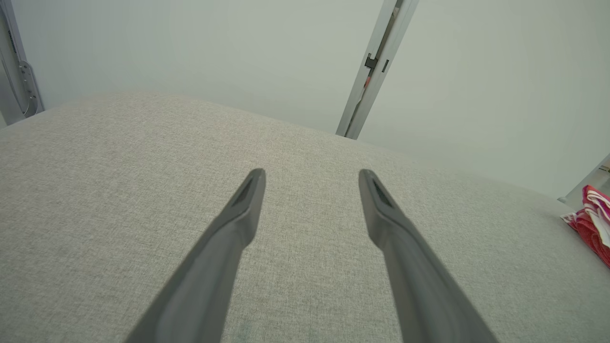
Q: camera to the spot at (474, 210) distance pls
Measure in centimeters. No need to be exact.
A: 34 centimeters
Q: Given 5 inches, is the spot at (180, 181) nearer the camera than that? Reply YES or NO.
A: NO
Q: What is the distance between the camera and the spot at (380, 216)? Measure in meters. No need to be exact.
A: 0.08 meters
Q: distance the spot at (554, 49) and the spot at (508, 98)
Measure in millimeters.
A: 170 millimeters
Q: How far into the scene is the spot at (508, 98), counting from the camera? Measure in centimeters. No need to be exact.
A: 71 centimeters
